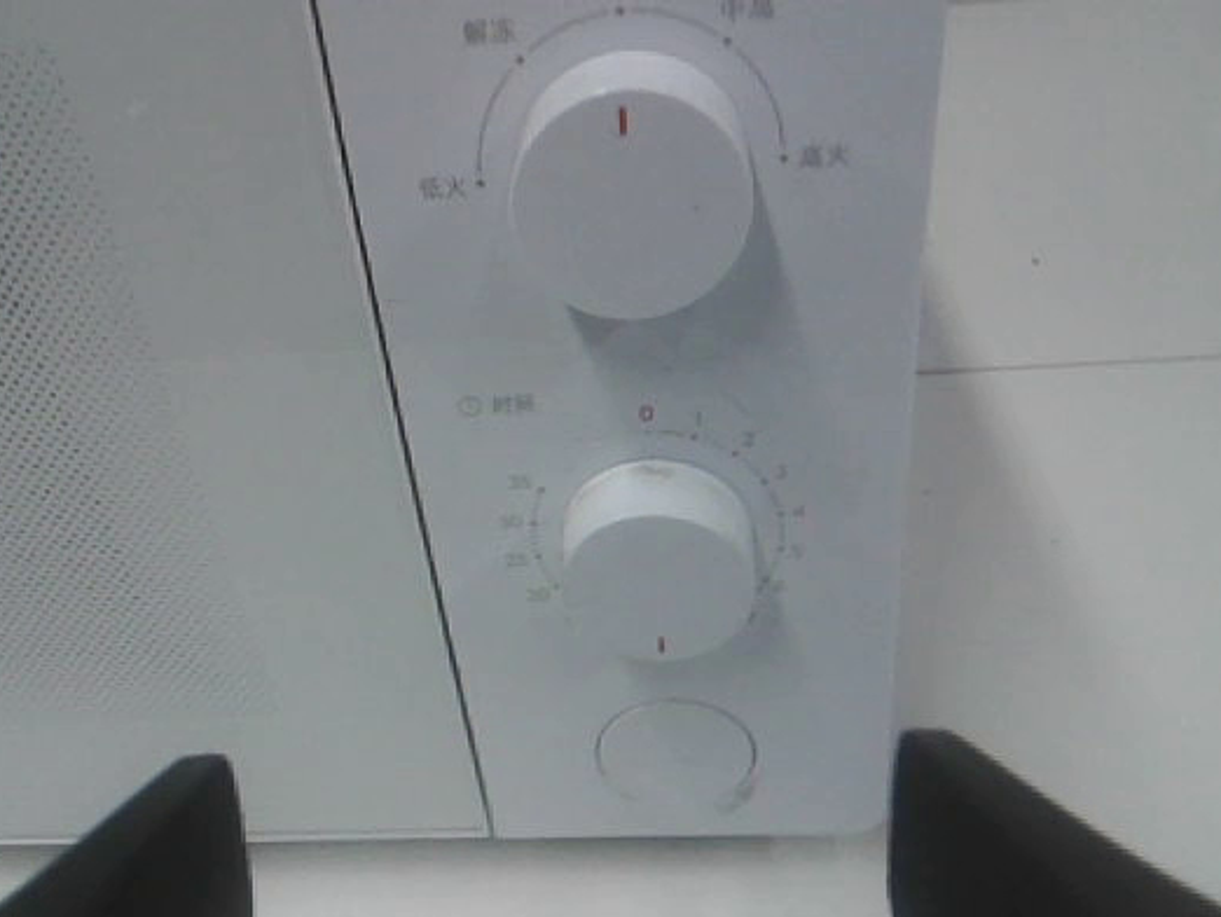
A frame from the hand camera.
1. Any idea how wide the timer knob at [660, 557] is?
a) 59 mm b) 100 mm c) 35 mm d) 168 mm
c
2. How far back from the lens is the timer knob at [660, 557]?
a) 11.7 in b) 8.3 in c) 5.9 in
b
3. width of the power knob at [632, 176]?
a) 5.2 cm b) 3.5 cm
b
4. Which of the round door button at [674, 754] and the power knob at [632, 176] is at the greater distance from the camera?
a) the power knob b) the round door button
b
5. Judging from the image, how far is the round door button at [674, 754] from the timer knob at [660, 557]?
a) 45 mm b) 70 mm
b
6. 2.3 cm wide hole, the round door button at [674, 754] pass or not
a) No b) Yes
a
